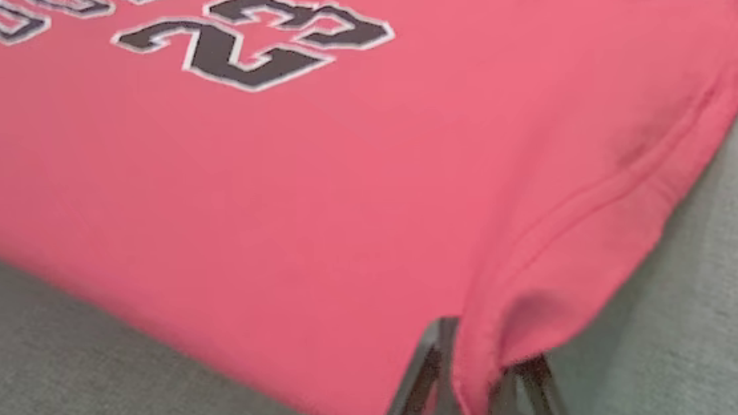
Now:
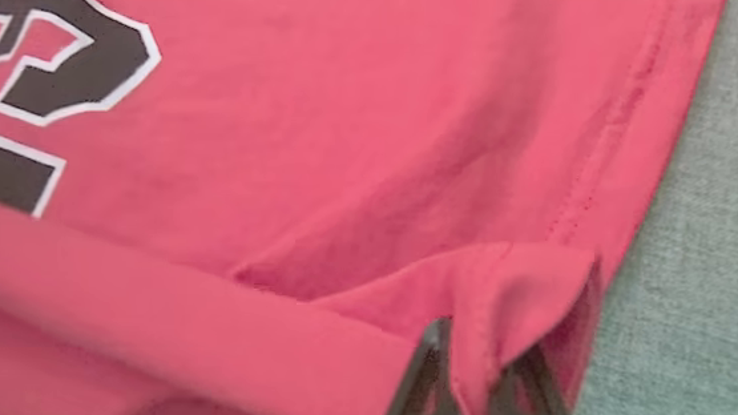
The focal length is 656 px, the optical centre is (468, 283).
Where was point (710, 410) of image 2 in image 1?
out of view
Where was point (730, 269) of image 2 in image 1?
out of view
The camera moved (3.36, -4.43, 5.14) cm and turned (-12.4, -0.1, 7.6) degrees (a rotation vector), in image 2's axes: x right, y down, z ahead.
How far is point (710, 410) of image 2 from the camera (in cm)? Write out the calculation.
Match in image 1: out of view, so can't triangulate
Depth ~ 12.9 cm
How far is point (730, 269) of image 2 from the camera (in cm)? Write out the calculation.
Match in image 1: out of view, so can't triangulate
Depth ~ 14.0 cm
